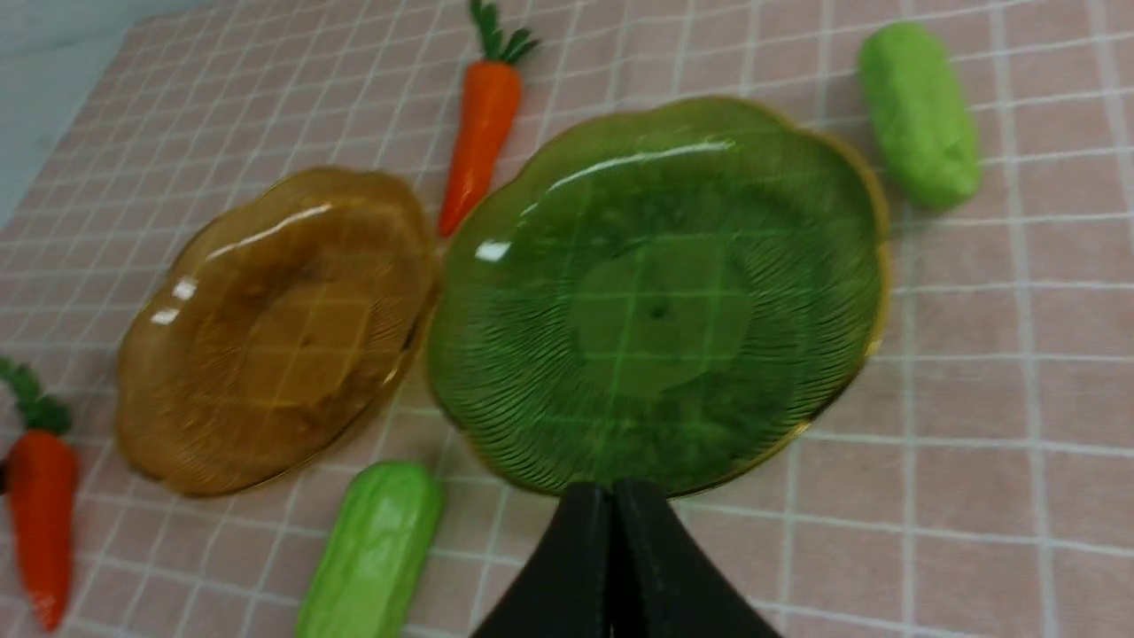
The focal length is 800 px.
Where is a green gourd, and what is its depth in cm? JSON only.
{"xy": [923, 122], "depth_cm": 33.4}
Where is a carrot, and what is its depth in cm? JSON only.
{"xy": [490, 98], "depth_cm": 48.5}
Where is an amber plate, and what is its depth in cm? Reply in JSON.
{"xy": [273, 338], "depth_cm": 47.5}
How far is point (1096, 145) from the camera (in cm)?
33.3
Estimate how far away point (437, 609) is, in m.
0.358
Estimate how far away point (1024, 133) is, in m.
0.350
